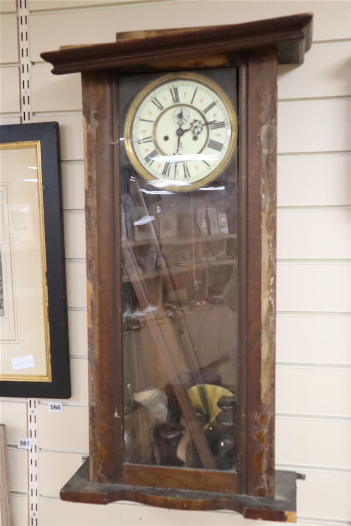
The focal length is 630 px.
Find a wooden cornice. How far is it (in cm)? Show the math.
Location: (188, 47)
Endpoints: (45, 59), (310, 32)
Apparent size = √((310 − 45)² + (59 − 32)²) = 266 px
True size ≈ 42.3 cm
Distance from the camera = focal length × true size / apparent size = 630 × 42.3 / 266 = 100.2 cm
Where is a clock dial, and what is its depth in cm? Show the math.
Location: (180, 132)
Endpoints: (161, 188), (199, 75)
Apparent size = √((199 − 161)² + (188 − 75)²) = 119 px
True size ≈ 19.7 cm
Distance from the camera = focal length × true size / apparent size = 630 × 19.7 / 119 = 104.3 cm
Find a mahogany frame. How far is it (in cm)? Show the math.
Location: (251, 268)
Endpoints: (181, 508), (192, 29)
Apparent size = √((192 − 181)² + (508 − 29)²) = 479 px
True size ≈ 78.5 cm
Distance from the camera = focal length × true size / apparent size = 630 × 78.5 / 479 = 103.2 cm
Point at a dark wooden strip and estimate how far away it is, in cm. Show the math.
Location: (262, 267)
Endpoints: (259, 494), (262, 52)
Apparent size = √((262 − 259)² + (494 − 52)²) = 442 px
True size ≈ 71.3 cm
Distance from the camera = focal length × true size / apparent size = 630 × 71.3 / 442 = 101.6 cm
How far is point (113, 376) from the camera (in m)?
1.068
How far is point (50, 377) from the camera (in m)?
1.292
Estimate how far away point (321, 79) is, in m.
1.180
